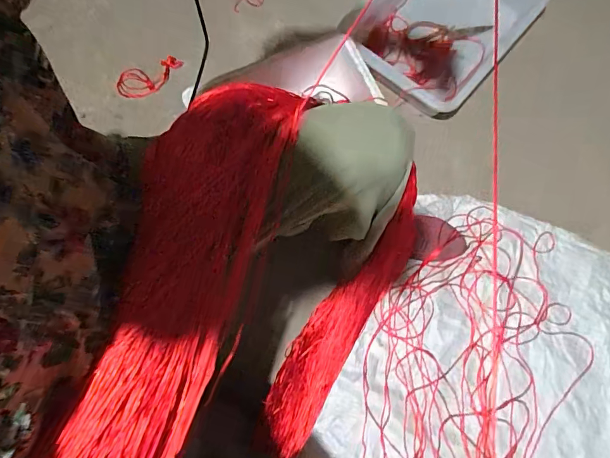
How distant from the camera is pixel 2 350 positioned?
0.234m

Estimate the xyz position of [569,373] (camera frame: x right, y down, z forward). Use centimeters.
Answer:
(49.5, 27.1, 75.9)

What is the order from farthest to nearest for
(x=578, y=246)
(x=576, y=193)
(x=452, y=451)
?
(x=576, y=193) > (x=578, y=246) > (x=452, y=451)

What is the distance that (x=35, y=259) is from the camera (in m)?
0.263

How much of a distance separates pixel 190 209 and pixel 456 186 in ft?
2.234

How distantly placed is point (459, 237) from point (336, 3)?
0.659 m

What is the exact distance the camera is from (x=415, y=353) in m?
0.758

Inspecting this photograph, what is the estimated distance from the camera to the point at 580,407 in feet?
2.479

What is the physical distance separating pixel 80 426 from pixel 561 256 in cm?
85.3

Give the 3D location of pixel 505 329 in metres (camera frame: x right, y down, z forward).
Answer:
(0.387, 0.195, 0.783)

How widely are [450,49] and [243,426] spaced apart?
92.3 cm

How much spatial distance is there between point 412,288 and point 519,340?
0.224 m

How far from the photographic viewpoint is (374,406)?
740 millimetres

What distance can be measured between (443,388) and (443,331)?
0.341 ft

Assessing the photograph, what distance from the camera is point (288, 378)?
2.178ft

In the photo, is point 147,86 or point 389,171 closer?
point 389,171

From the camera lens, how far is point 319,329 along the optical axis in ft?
2.238

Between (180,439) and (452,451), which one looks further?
(452,451)

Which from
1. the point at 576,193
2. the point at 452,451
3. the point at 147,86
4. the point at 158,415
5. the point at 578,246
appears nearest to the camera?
the point at 158,415

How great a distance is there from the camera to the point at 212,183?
383 millimetres

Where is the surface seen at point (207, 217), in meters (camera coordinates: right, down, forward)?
(-0.094, -0.011, 0.393)

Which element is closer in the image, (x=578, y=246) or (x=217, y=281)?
(x=217, y=281)

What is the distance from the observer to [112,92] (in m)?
0.915
